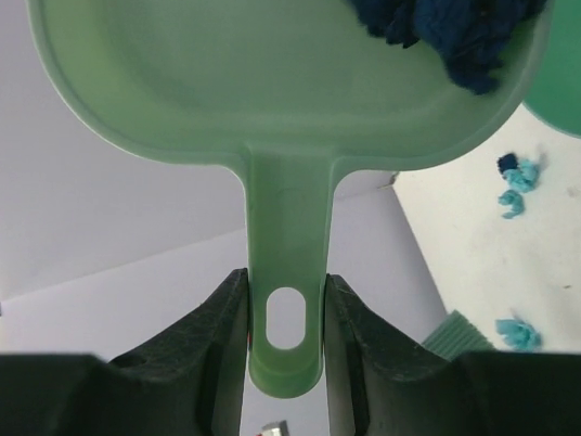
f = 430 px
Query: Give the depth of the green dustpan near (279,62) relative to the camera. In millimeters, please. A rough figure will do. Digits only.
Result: 141
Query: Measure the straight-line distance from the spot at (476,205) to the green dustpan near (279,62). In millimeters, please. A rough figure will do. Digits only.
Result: 630
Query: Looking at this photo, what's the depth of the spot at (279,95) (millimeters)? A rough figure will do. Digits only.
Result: 144
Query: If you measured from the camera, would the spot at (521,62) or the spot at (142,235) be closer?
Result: spot at (521,62)
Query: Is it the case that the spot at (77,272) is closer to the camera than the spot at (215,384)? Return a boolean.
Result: false
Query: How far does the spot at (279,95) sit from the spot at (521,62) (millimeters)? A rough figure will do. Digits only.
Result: 73
